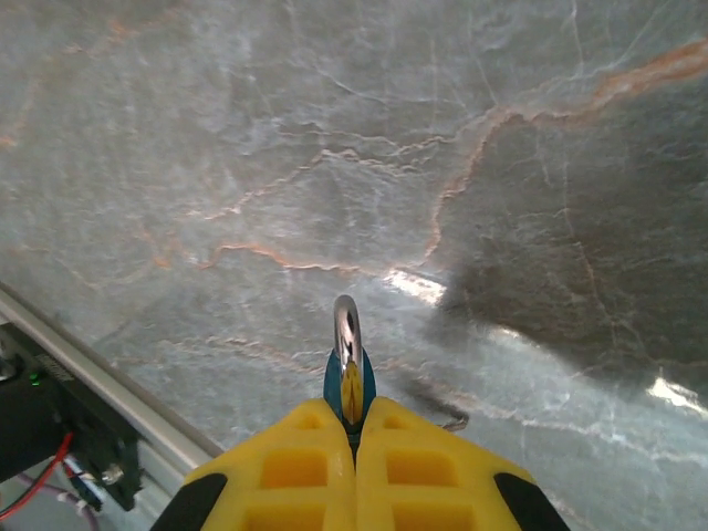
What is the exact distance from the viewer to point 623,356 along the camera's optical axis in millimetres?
100

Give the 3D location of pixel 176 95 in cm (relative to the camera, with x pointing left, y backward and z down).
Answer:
(7.2, -16.9, -6.6)

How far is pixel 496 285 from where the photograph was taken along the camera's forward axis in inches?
4.46

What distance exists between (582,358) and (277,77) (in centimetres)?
12.0

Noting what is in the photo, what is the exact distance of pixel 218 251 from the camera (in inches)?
7.02

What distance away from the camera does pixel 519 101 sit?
0.325 ft

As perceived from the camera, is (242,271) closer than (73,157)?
Yes

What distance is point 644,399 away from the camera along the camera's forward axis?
3.90 inches

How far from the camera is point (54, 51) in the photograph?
0.711ft

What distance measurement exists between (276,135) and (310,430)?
101mm

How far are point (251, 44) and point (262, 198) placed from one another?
0.05 metres

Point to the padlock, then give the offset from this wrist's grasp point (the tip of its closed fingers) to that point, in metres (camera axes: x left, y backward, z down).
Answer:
(347, 371), offset (0.002, 0.007, -0.013)

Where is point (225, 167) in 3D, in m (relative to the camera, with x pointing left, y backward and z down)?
(0.050, -0.163, -0.036)

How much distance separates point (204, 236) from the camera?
0.595ft

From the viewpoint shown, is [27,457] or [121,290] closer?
[121,290]

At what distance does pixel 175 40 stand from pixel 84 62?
0.07m

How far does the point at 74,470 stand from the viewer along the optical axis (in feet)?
1.13

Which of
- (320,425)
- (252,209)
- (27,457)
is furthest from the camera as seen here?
(27,457)
